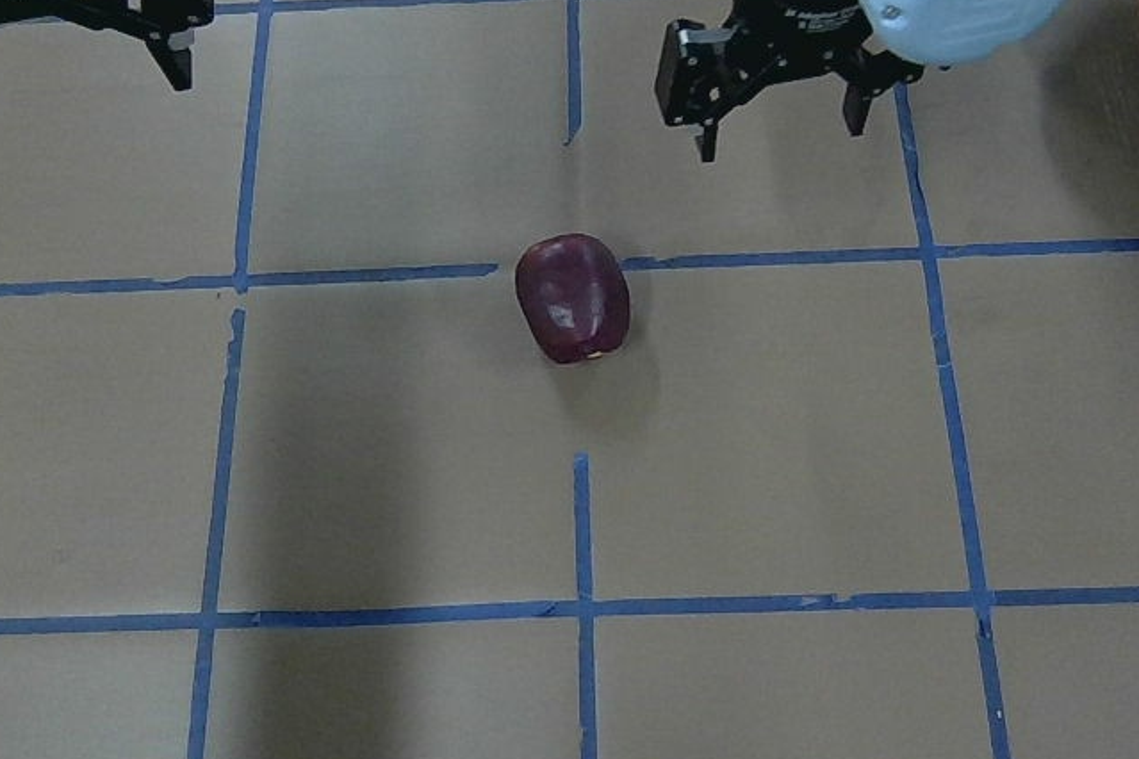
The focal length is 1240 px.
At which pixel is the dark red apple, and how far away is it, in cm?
(571, 289), 80.2 cm
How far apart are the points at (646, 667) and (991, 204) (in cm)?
40.7
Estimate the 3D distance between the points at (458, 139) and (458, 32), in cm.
9.5
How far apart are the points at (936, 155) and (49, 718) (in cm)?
70.7
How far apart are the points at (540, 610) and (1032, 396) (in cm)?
35.5
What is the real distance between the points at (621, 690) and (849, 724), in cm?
13.8
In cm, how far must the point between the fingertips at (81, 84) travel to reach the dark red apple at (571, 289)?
34.8
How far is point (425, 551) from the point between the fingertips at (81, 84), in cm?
38.5
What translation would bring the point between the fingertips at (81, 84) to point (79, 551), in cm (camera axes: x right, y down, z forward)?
-10.4, 26.4, 27.2
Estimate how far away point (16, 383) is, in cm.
86.9
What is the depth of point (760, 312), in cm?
86.3
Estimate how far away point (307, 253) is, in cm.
90.1
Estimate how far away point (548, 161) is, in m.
0.918
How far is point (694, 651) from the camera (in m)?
0.771
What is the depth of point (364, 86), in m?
0.956
